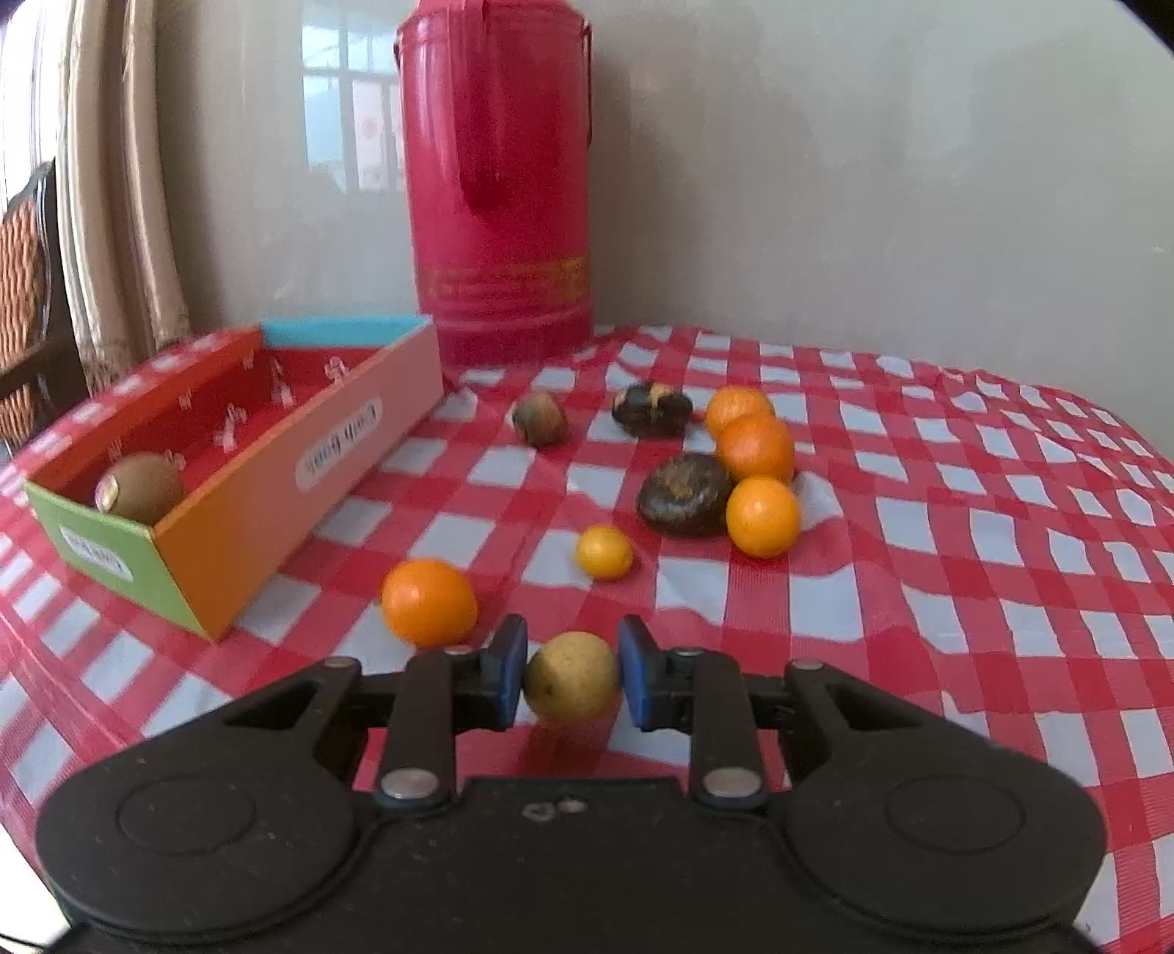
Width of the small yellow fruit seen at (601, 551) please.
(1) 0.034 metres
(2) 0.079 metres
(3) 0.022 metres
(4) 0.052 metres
(3)
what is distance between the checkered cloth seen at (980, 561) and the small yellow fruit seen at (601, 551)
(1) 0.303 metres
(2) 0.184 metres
(2)
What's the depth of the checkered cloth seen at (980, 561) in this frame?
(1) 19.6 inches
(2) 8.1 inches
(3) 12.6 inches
(2)
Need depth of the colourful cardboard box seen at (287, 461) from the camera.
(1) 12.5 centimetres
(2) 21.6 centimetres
(2)
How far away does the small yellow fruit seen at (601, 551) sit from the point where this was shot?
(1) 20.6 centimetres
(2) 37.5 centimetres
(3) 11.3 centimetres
(1)
